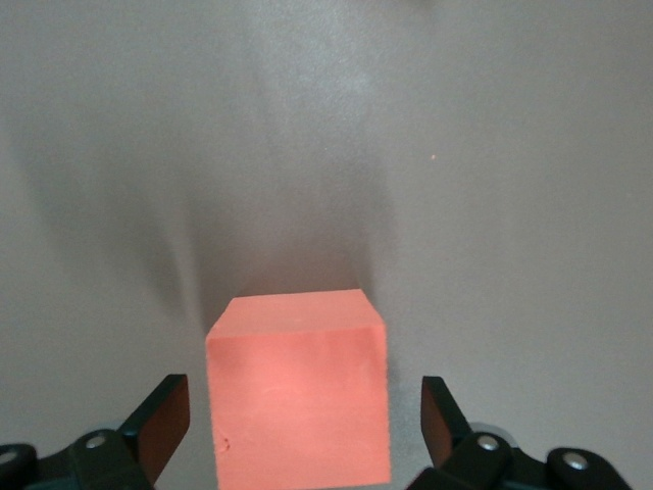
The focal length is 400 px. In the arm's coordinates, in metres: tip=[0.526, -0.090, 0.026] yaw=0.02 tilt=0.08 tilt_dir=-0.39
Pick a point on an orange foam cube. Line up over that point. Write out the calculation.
Orange foam cube: at (298, 392)
Where the gripper would land: (304, 398)
Error right in the picture: about -0.003 m
Error up in the picture: about 0.017 m
Picture right, in the arm's axes = (cos(yaw), sin(yaw)) = (cos(0.02), sin(0.02)) = (1.000, 0.020)
Picture up, in the arm's axes = (-sin(yaw), cos(yaw)) = (-0.020, 1.000)
Move = error right * picture right + error up * picture up = -0.003 * (1.000, 0.020) + 0.017 * (-0.020, 1.000) = (-0.003, 0.017) m
Target = tip + move = (0.526, -0.090) + (-0.003, 0.017) = (0.523, -0.073) m
Distance to move = sqrt((-0.003)^2 + 0.017^2) = 0.017 m
Lined up already (within 0.02 m)? 0.017 < 0.02, so yes
